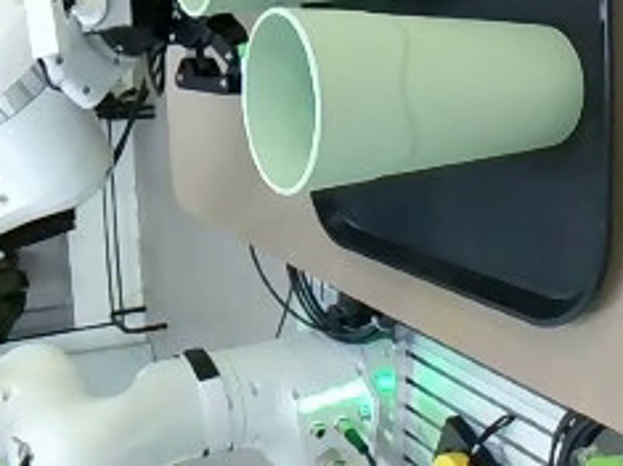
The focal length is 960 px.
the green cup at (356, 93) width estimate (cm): 7.0
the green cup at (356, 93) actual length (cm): 17.1
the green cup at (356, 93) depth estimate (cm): 41.0
